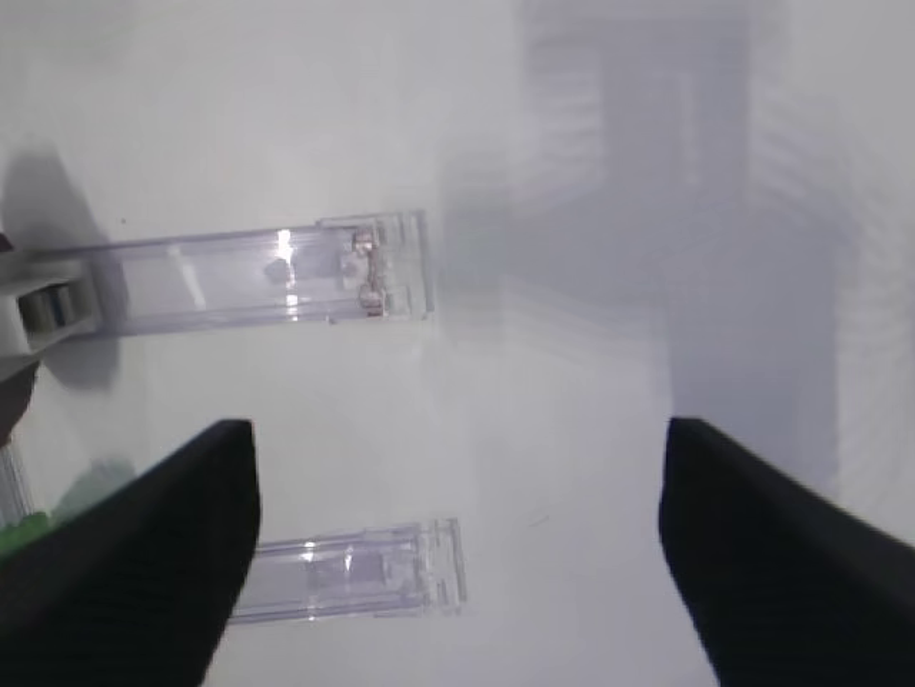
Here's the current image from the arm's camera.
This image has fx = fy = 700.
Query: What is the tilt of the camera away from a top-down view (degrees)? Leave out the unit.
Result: 17
